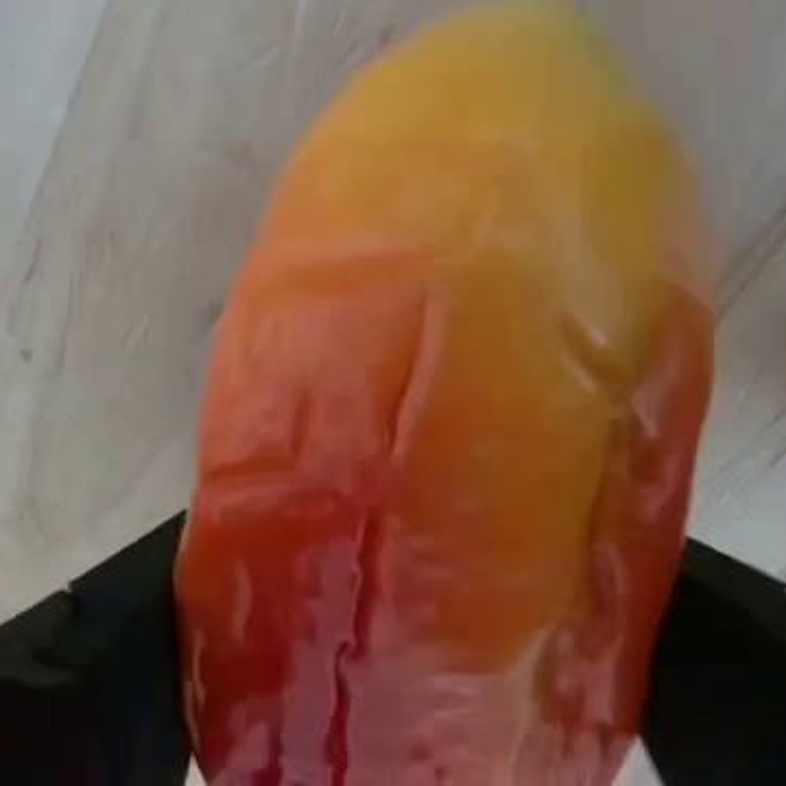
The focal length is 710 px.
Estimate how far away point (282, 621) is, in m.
0.07
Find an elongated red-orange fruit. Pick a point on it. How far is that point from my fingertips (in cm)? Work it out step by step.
Where the fingertips would meet: pixel (400, 524), depth ≈ 11.0 cm
Elongated red-orange fruit: pixel (450, 415), depth ≈ 6.8 cm
Ahead = object depth - fingertip depth = 6.8 - 11.0 = -4.2 cm
Right of the fingertips ≈ 0.1 cm
Down from the fingertips ≈ -1.8 cm
Total distance = √(ahead² + right² + down²) = √((-4.2)² + 0.1² + (-1.8)²) = 4.6 cm
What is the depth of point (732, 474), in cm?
11.6
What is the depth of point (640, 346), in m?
0.07
